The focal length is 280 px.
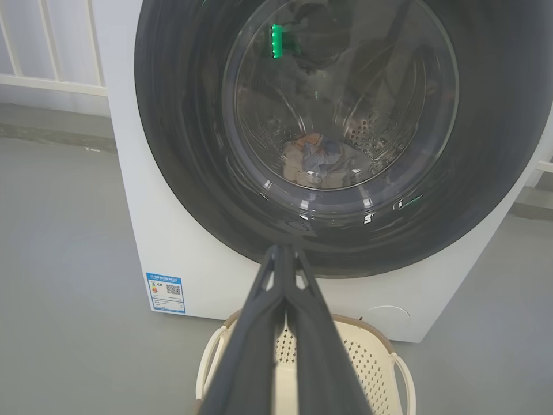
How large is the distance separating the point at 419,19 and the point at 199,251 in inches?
17.40

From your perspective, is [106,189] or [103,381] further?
[106,189]

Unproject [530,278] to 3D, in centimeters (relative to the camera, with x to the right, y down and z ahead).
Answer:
(80.0, 22.6, 82.6)

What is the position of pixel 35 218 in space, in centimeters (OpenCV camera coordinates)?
(-61.5, 2.9, 73.9)

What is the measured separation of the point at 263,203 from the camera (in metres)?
0.412

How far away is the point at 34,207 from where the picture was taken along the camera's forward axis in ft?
2.491

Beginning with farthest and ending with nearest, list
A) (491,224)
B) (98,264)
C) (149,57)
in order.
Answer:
1. (98,264)
2. (491,224)
3. (149,57)

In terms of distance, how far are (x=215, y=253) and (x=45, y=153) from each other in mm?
780

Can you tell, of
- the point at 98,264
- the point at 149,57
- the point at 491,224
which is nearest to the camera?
the point at 149,57

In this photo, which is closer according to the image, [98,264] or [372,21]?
[372,21]

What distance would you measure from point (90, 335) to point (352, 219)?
21.28 inches

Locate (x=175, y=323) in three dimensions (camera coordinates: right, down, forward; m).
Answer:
(-0.207, 0.240, 0.599)

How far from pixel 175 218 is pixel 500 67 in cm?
46.2

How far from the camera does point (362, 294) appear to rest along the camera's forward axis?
517 millimetres

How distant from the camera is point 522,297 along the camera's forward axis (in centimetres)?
75.2

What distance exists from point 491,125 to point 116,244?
2.569 feet

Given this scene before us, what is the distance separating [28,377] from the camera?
18.93 inches

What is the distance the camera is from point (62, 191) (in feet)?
2.627

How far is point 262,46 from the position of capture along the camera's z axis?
0.329 m

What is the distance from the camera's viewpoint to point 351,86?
0.352 metres

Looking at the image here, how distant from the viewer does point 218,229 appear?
1.357 ft

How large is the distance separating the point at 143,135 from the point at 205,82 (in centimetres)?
11.6

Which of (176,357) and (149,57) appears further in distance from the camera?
(176,357)
